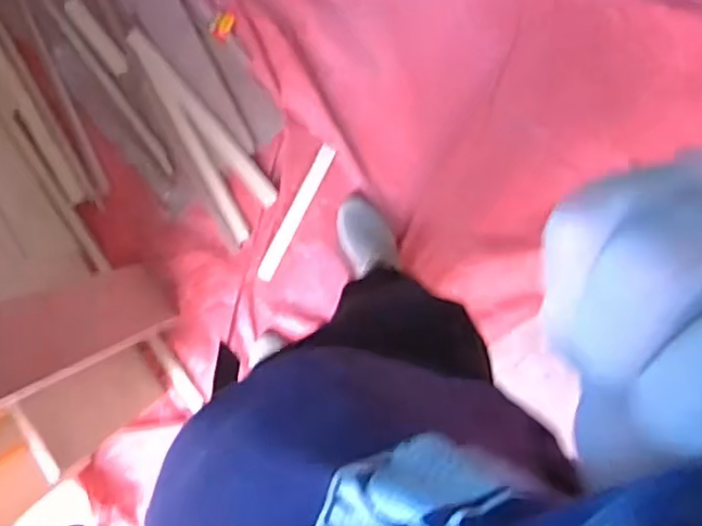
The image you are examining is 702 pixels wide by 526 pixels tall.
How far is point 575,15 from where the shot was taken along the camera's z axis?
158.2 cm

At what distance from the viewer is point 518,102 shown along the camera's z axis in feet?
5.269

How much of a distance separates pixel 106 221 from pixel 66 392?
0.507 m

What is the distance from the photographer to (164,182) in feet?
4.854

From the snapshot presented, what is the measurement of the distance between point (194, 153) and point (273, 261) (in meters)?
0.306

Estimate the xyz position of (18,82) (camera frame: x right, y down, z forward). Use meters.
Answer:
(-0.771, -0.418, 1.462)

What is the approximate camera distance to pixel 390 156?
160.6cm

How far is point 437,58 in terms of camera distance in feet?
5.217

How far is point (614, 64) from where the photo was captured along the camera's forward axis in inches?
62.67

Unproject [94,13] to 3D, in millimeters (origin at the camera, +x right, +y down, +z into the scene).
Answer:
(-607, -591, 1496)

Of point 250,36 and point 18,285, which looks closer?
point 18,285

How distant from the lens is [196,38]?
1506mm

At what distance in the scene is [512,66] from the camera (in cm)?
159.7

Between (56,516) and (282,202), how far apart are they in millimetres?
790

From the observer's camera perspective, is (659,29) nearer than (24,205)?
No

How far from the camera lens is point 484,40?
158.4 centimetres

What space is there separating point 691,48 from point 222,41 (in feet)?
3.567

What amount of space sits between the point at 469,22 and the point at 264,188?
0.625m

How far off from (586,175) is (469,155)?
268mm

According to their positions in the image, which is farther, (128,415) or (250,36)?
(250,36)

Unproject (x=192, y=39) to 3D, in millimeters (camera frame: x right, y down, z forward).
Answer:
(-374, -525, 1505)
